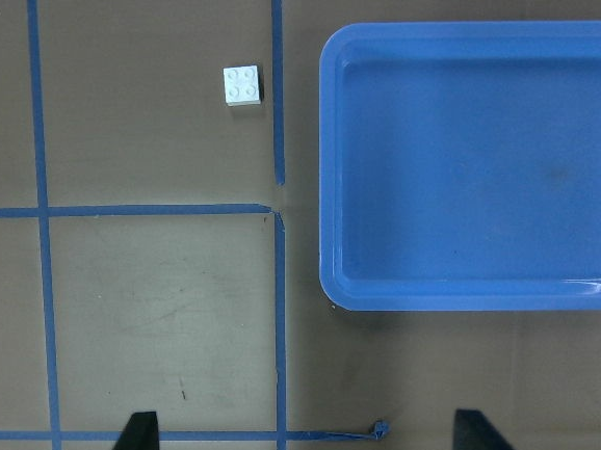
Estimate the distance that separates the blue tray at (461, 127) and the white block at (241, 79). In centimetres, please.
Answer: The white block at (241, 79) lies at a distance from the blue tray at (461, 127) of about 21.9 centimetres.
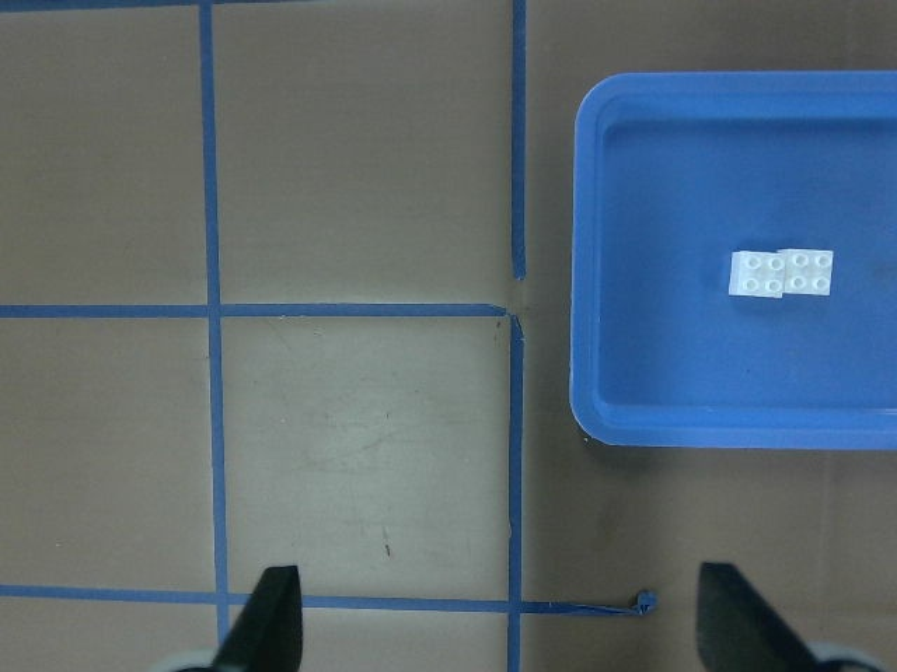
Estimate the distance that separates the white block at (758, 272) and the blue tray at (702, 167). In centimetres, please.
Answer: The blue tray at (702, 167) lies at a distance from the white block at (758, 272) of about 8.9 centimetres.
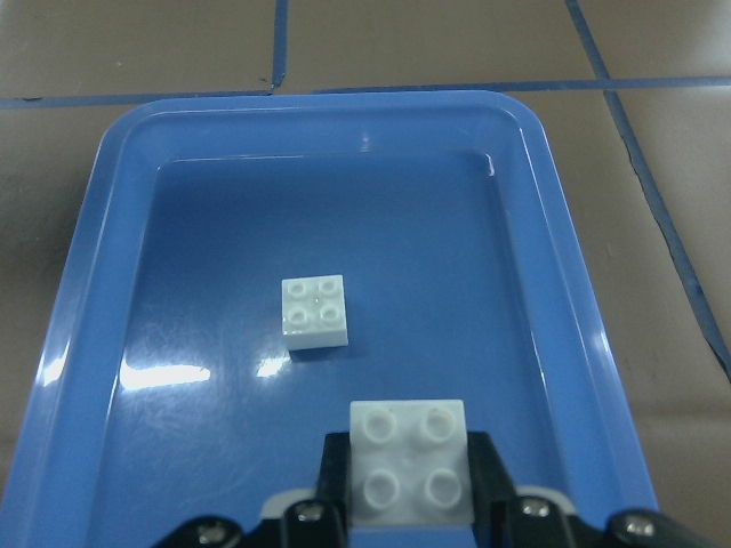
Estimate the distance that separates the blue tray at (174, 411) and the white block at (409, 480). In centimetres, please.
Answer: The white block at (409, 480) lies at a distance from the blue tray at (174, 411) of about 16.4 centimetres.
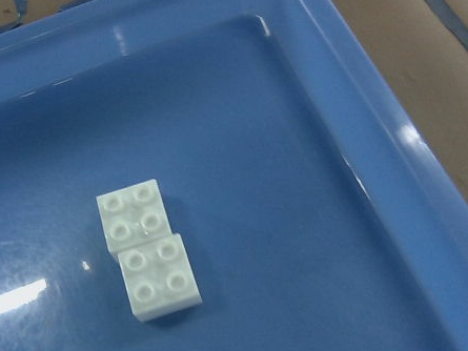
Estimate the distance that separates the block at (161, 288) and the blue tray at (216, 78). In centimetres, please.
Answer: The blue tray at (216, 78) lies at a distance from the block at (161, 288) of about 13.6 centimetres.
